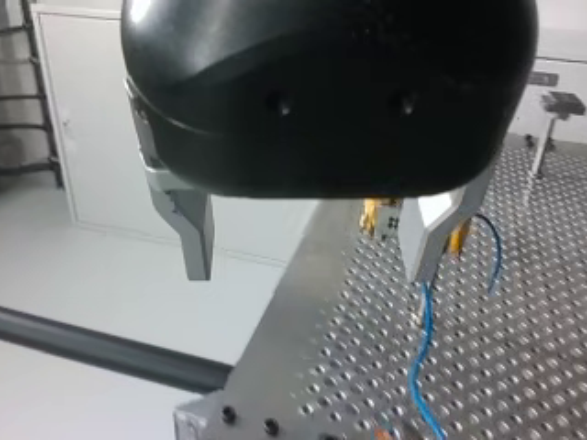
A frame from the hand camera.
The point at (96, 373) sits 1.3m from the camera.
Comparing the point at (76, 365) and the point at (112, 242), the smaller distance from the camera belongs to the point at (76, 365).
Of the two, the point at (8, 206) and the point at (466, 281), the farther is the point at (8, 206).
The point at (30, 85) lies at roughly 2.0m from the camera.
